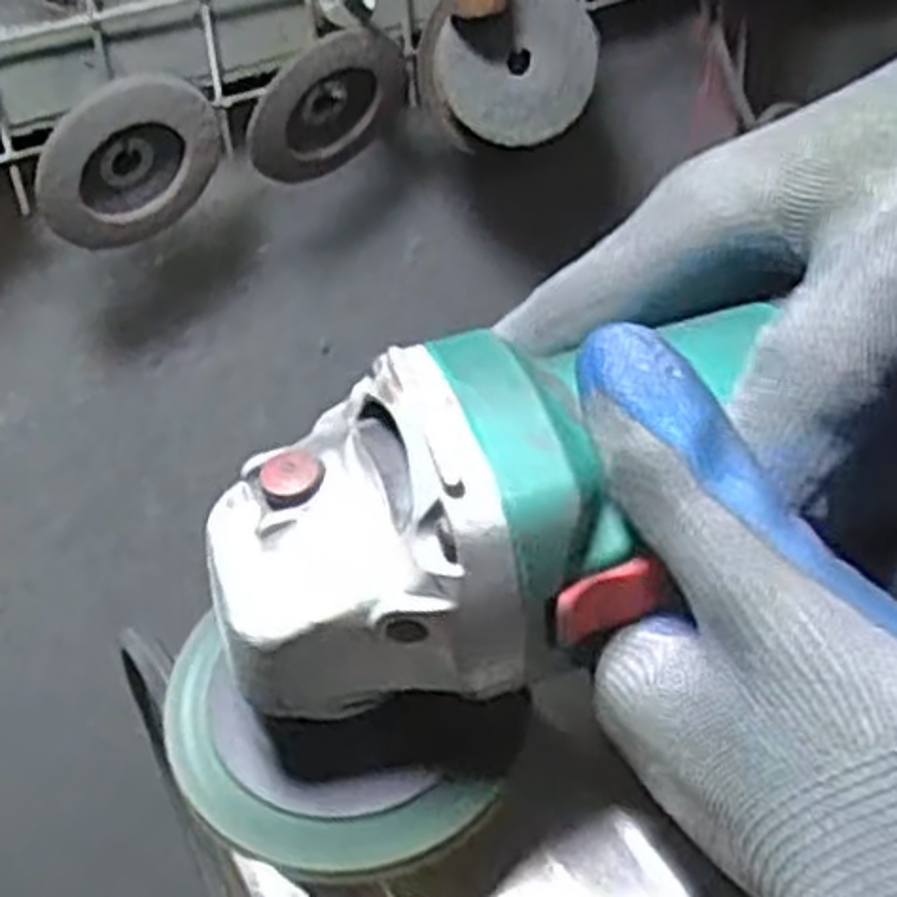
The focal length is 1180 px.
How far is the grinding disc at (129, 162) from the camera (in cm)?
57.8
